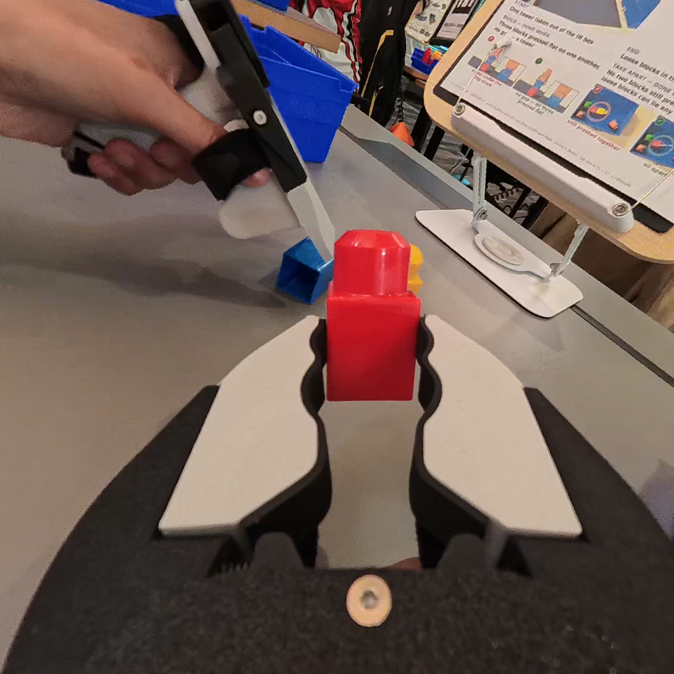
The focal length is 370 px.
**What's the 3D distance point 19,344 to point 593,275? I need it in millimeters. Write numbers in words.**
one thousand seven hundred nineteen millimetres

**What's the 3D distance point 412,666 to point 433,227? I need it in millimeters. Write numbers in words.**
four hundred eighty-eight millimetres

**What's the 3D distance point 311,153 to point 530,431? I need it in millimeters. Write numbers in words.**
five hundred five millimetres

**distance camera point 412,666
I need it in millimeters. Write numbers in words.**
forty-two millimetres

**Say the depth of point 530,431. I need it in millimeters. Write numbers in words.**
seventy-six millimetres

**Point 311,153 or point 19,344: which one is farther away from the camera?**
point 311,153

